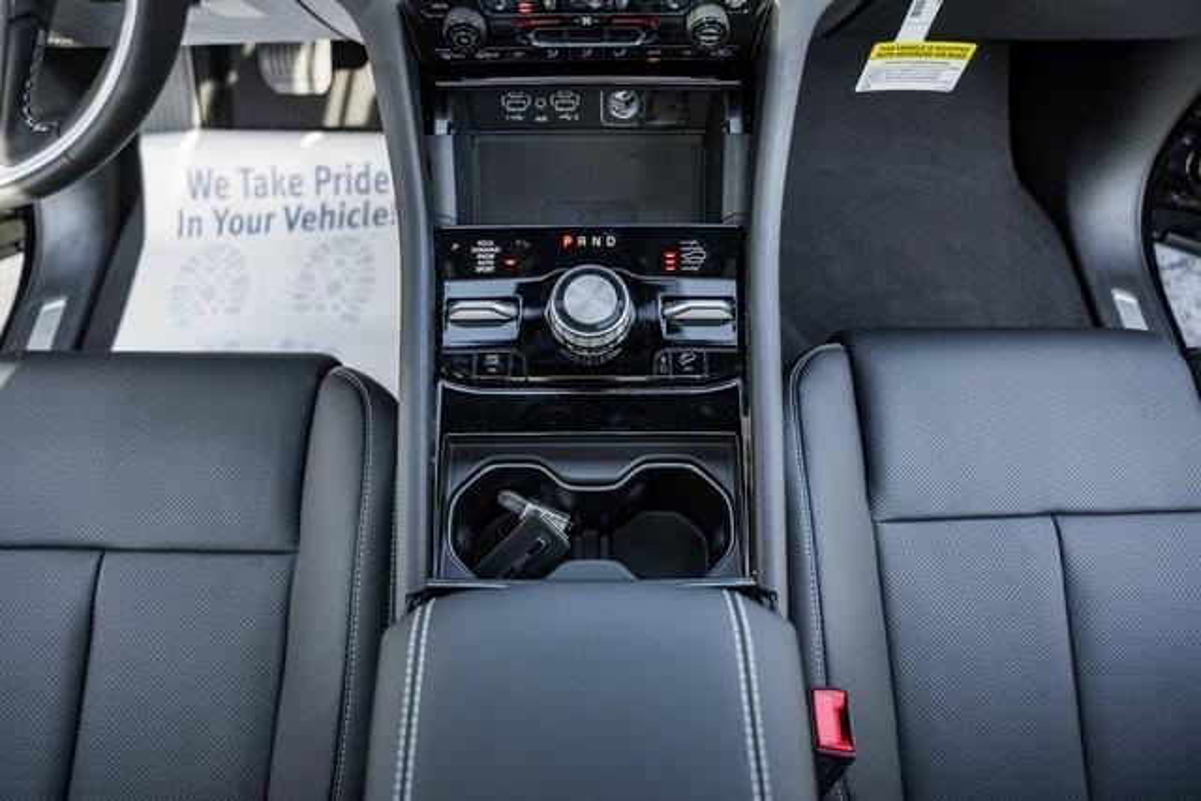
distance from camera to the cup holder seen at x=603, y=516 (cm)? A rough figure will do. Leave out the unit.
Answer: 103
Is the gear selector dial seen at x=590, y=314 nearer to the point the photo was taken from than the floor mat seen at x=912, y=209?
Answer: yes
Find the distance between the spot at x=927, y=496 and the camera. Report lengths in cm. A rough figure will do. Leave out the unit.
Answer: 102
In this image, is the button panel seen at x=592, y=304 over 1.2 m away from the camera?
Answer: no
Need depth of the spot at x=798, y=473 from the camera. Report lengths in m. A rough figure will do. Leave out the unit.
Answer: 1.02
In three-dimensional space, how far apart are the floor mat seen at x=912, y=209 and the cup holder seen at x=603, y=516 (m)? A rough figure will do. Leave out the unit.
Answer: 0.65
